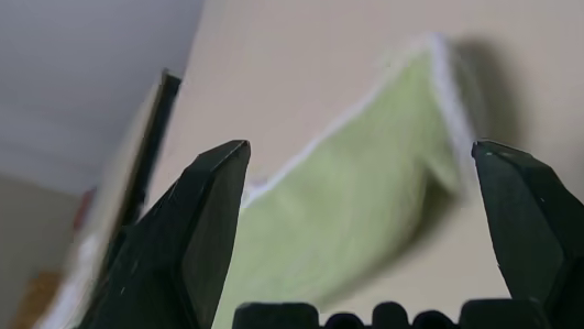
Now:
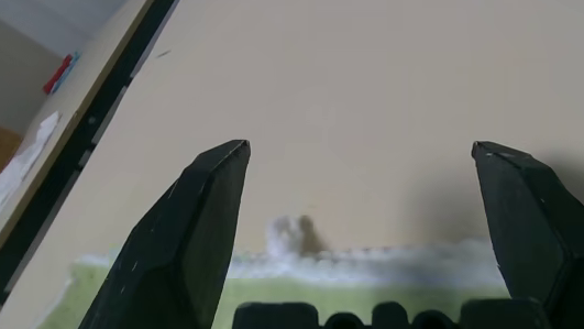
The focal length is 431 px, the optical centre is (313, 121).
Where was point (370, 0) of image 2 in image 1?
[277, 68]
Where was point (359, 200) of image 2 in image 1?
[279, 162]
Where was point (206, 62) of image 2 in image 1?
[199, 140]
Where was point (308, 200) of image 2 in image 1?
[260, 176]
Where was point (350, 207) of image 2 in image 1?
[276, 167]
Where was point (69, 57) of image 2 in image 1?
[88, 192]
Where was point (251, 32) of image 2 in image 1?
[223, 110]
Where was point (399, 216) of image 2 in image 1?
[292, 158]
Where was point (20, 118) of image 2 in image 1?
[56, 259]
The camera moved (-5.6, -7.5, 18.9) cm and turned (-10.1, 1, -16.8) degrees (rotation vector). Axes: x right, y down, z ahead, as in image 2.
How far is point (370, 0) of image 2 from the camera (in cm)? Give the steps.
In image 1: (277, 68)
Lens distortion: small
Without the rotation = (277, 68) rotated by (10.1, -1, 16.8) degrees = (297, -20)
Disparity in x = 297 - 370 = -73 px
Pixels from centre = 297 - 313 = -16 px
Depth = (focal length * move right - pixels from centre * move ahead) / disparity = (431 * (-5.6) - (-16) * 18.9) / (-73) = (-2413.6 - (-302.4)) / (-73) = -2111.2 / (-73) = 28.9 cm
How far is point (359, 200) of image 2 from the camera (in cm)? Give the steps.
In image 1: (279, 162)
Lens distortion: small
Without the rotation = (279, 162) rotated by (10.1, -1, 16.8) degrees = (272, 74)
Disparity in y = 74 - 200 = -126 px
Pixels from centre = 74 - 121 = -47 px
Depth = (focal length * move down - pixels from centre * move ahead) / disparity = (431 * (-7.5) - (-47) * 18.9) / (-126) = (-3232.5 - (-888.3)) / (-126) = -2344.2 / (-126) = 18.6 cm
